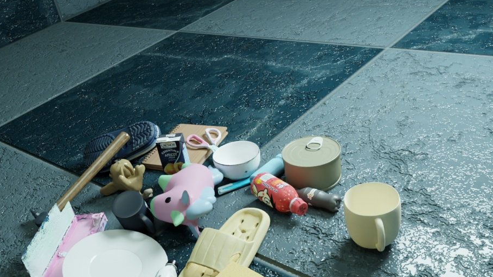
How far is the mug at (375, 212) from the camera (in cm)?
89.6
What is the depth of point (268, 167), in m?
1.142
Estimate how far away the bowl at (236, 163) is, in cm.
119.3
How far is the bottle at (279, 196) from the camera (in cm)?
105.3
